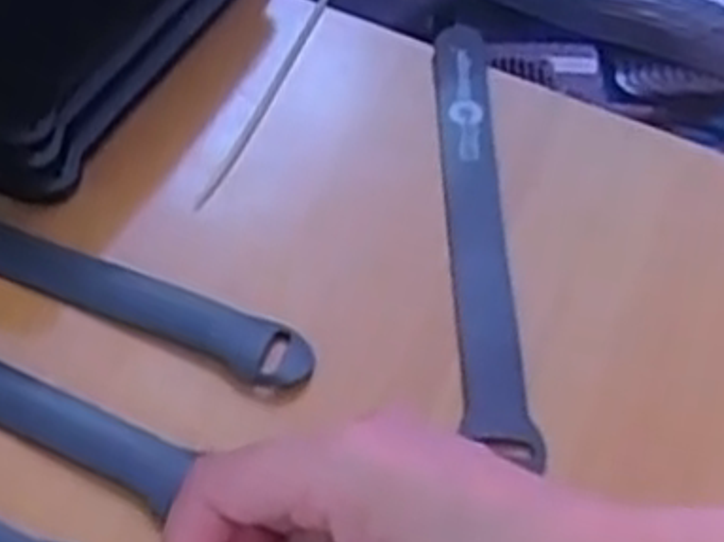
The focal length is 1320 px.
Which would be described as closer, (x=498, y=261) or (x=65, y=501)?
(x=65, y=501)

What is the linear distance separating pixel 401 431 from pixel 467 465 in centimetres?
1.8

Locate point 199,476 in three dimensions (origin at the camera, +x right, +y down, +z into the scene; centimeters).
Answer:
(-4.0, 5.1, 32.6)

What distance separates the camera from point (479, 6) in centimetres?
67.8

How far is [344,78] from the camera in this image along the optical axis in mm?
512

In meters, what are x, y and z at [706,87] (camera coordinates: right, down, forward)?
(0.170, -0.091, 0.667)

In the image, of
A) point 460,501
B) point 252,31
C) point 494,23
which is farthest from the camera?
point 494,23

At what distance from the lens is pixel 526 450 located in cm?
40.4

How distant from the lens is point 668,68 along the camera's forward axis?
0.670 metres

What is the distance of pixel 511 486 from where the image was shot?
1.071 ft

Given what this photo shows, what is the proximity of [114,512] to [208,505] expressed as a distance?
0.180ft

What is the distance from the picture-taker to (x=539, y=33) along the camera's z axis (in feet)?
2.150

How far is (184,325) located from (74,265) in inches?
1.75

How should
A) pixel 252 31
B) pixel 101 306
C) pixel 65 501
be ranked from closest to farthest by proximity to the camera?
pixel 65 501 → pixel 101 306 → pixel 252 31

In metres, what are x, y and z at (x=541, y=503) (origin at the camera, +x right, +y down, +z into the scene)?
(0.043, 0.056, 0.324)

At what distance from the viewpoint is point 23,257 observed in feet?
1.405

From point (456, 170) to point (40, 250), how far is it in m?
0.153

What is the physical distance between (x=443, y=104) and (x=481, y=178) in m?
0.046

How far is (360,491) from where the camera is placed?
1.034ft

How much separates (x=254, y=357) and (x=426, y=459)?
10.2 cm

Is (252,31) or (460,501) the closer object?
(460,501)

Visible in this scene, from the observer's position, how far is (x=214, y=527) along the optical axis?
32.8cm
